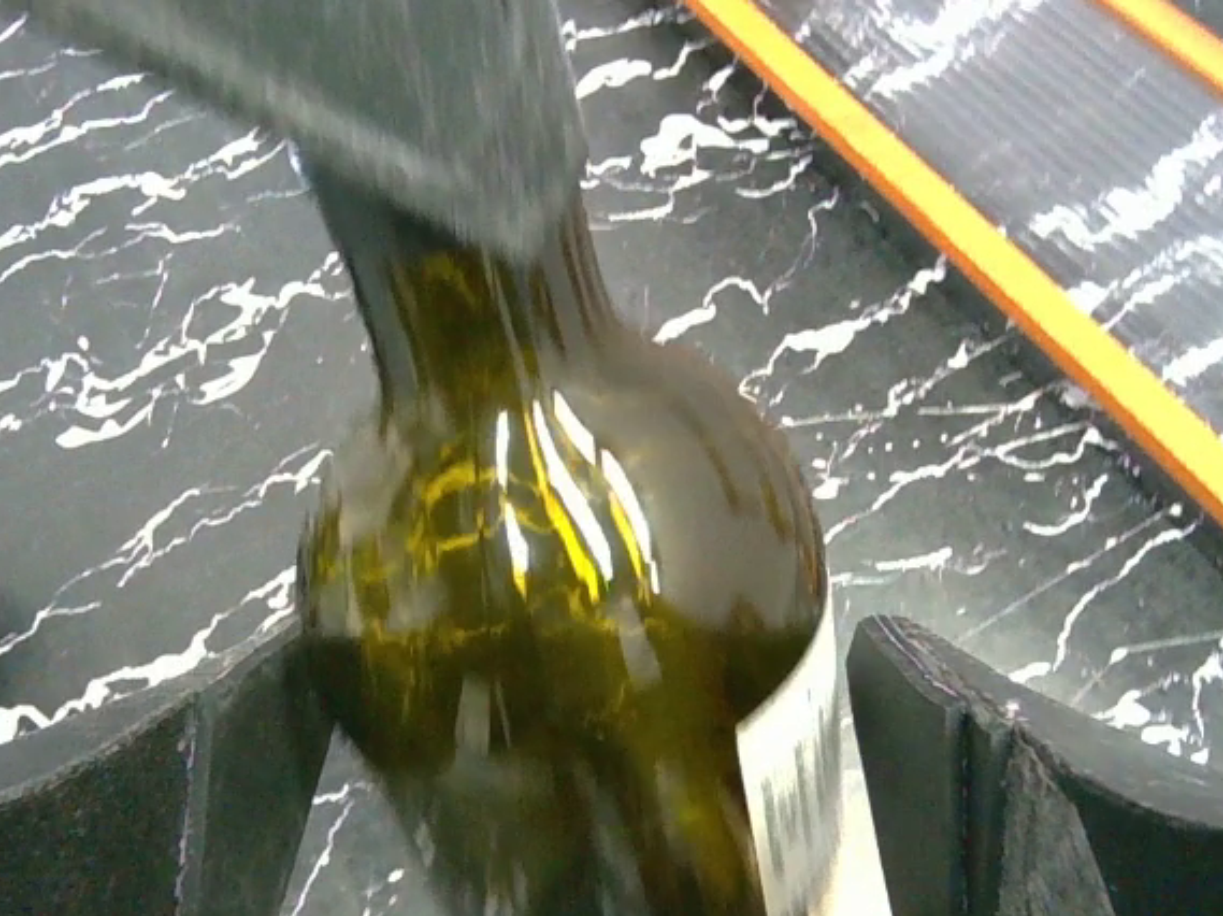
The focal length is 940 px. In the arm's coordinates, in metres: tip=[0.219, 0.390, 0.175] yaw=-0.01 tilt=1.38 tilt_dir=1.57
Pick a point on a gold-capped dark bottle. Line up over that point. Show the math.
Gold-capped dark bottle: pixel (566, 579)
Where the gripper would land: (597, 636)
Gap right in the picture ≈ -0.001 m
Gap up in the picture ≈ -0.013 m, after correcting for the viewing angle (in raw pixels, the point is above the landing spot)
Picture right, in the arm's axes = (cos(yaw), sin(yaw)) = (cos(-0.01), sin(-0.01)) = (1.000, -0.010)
Picture up, in the arm's axes = (-sin(yaw), cos(yaw)) = (0.010, 1.000)
Move = gap right × picture right + gap up × picture up = -0.001 × (1.000, -0.010) + (-0.013) × (0.010, 1.000) = (-0.001, -0.013) m
New position = tip + move = (0.219, 0.390) + (-0.001, -0.013) = (0.218, 0.377) m
Distance to move = √((-0.001)² + (-0.013)²) = 0.013 m
Already lined up (within 0.02 m)? 0.013 < 0.02, so yes
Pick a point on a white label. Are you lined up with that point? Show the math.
White label: pixel (794, 725)
Where the gripper would land: (597, 636)
Gap right in the picture ≈ 0.027 m
Gap up in the picture ≈ -0.022 m
Picture right, in the arm's axes = (cos(yaw), sin(yaw)) = (cos(-0.01), sin(-0.01)) = (1.000, -0.010)
Picture up, in the arm's axes = (-sin(yaw), cos(yaw)) = (0.010, 1.000)
Move = gap right × picture right + gap up × picture up = 0.027 × (1.000, -0.010) + (-0.022) × (0.010, 1.000) = (0.027, -0.022) m
New position = tip + move = (0.219, 0.390) + (0.027, -0.022) = (0.246, 0.368) m
Distance to move = √(0.027² + (-0.022)²) = 0.035 m
Lined up (within 0.02 m)? 0.035 ≥ 0.02, so no
